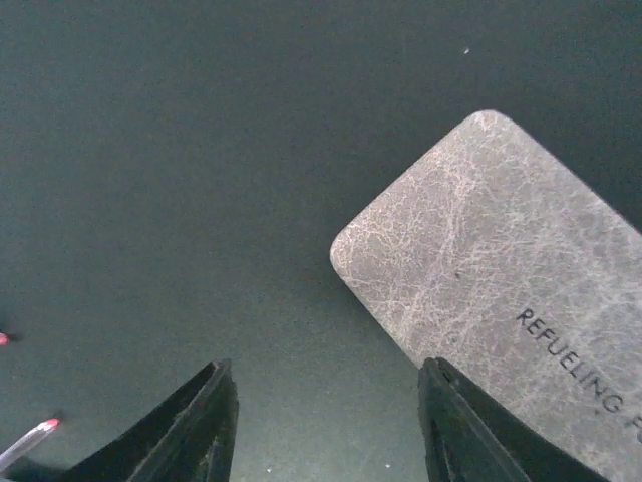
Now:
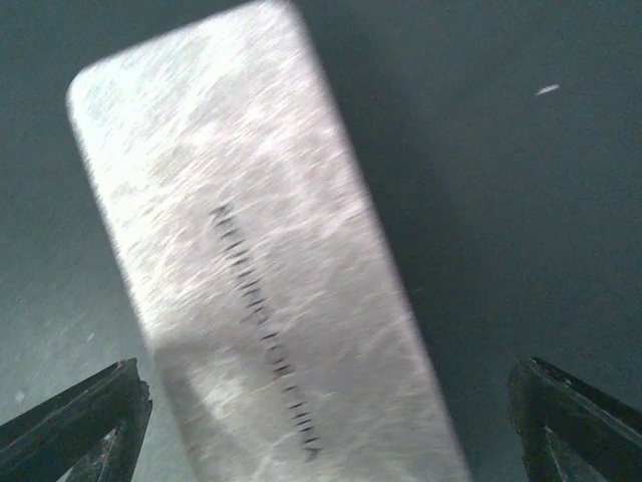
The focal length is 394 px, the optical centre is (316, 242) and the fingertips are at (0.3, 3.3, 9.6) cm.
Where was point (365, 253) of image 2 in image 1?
out of view
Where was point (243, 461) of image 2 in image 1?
out of view
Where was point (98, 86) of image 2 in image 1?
[358, 248]
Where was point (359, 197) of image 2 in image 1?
out of view
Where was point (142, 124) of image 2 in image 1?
[413, 267]
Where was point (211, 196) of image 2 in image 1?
[508, 306]
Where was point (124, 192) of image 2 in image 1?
[423, 332]
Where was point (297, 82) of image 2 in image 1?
[542, 175]
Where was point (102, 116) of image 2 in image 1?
[375, 274]
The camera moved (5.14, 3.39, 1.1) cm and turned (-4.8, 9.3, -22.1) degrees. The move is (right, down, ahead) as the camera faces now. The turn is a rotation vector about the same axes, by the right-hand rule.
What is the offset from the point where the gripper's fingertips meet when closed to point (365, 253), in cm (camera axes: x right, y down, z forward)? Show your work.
In image 1: out of view, so can't triangulate
Depth by eye ≈ 9.6 cm
Right of the camera = (x - centre x) × depth / focal length = (365 - 316) × 9.6 / 394 = 1.2 cm
Down from the camera = (y - centre y) × depth / focal length = (253 - 242) × 9.6 / 394 = 0.3 cm
From the fingertips = (right, down, depth) - fingertips = (1.2, 0.3, 9.6) - (0.3, 3.3, 9.6) = (0.9, -3.0, 0.0) cm
Is that point where the fingertips would close? no
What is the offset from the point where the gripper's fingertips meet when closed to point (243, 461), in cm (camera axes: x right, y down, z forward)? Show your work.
In image 1: out of view, so can't triangulate
Depth by eye ≈ 9.6 cm
Right of the camera = (x - centre x) × depth / focal length = (243 - 316) × 9.6 / 394 = -1.8 cm
Down from the camera = (y - centre y) × depth / focal length = (461 - 242) × 9.6 / 394 = 5.3 cm
From the fingertips = (right, down, depth) - fingertips = (-1.8, 5.3, 9.6) - (0.3, 3.3, 9.6) = (-2.1, 2.0, 0.0) cm
Is that point where the fingertips would close? no
